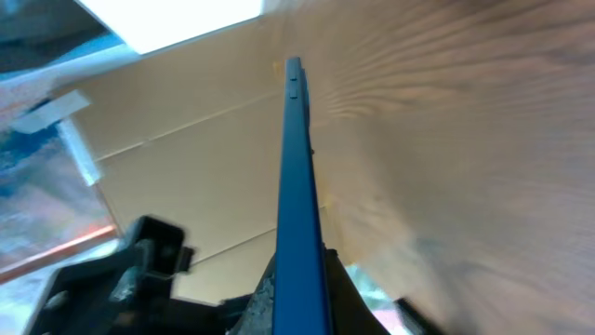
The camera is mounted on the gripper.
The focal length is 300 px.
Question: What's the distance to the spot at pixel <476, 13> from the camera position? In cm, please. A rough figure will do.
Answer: ~20cm

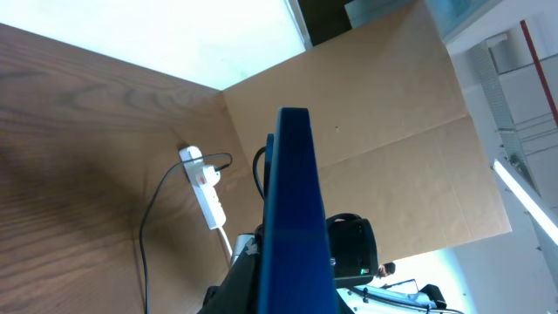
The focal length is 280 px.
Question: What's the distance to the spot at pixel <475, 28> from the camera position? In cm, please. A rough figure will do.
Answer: ~235cm

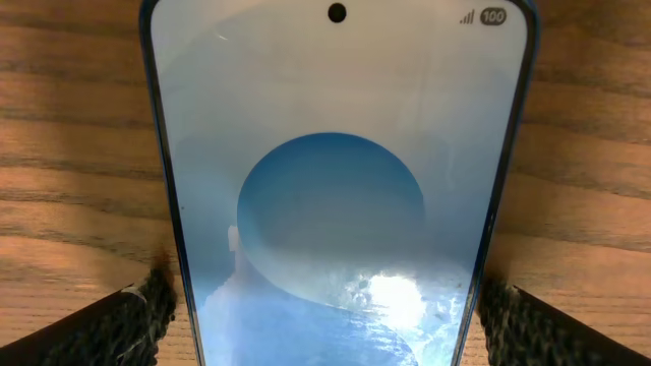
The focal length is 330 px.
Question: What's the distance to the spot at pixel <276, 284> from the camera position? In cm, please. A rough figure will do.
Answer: ~8cm

